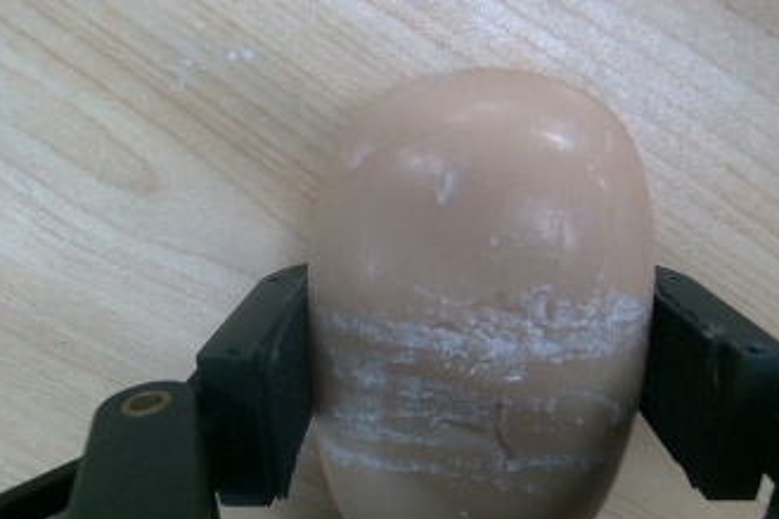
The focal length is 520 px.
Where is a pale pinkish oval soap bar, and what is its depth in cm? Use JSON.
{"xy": [481, 257], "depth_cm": 7.1}
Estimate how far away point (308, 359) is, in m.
0.084
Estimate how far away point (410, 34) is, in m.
0.090
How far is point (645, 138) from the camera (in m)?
0.094
